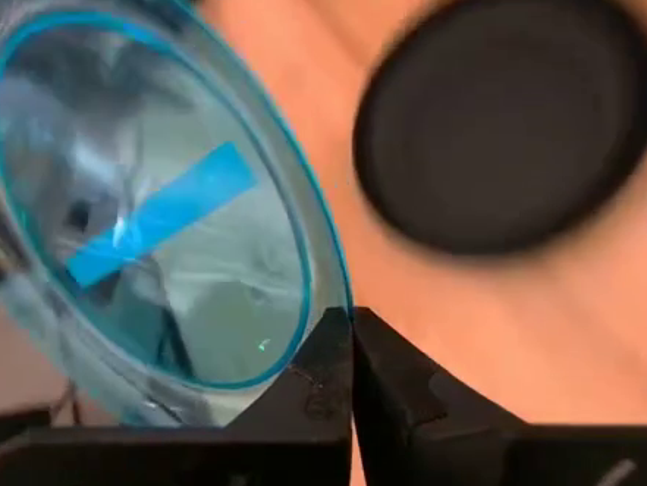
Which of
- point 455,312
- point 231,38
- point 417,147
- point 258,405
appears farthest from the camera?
point 231,38

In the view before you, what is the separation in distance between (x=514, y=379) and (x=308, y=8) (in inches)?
14.98

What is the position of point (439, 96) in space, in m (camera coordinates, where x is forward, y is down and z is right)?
(0.355, -0.108, 0.085)

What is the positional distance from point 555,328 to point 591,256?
0.048m

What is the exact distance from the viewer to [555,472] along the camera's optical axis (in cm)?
3.6

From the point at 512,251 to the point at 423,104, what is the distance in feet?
0.426

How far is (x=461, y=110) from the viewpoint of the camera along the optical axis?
0.343 metres

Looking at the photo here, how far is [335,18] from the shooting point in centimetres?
44.3

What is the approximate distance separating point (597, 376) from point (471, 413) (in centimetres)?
25.8

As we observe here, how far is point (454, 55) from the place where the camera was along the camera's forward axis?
0.352m

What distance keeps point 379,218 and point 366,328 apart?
0.270 metres

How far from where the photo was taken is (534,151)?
30.6 cm

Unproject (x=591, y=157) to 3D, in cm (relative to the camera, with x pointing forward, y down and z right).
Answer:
(28.4, -5.0, 15.8)

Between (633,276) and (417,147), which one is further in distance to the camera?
(417,147)

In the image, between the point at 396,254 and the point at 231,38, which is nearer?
the point at 396,254

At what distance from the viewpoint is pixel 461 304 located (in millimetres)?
328

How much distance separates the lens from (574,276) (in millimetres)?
289

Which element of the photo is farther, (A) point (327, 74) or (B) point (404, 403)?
(A) point (327, 74)

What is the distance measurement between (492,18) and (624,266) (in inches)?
7.38

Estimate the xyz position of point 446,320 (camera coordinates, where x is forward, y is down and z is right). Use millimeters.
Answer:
(333, 54, 85)

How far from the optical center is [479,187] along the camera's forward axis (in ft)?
1.069

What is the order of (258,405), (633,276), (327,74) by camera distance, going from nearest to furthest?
(258,405), (633,276), (327,74)

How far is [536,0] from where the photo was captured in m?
0.313
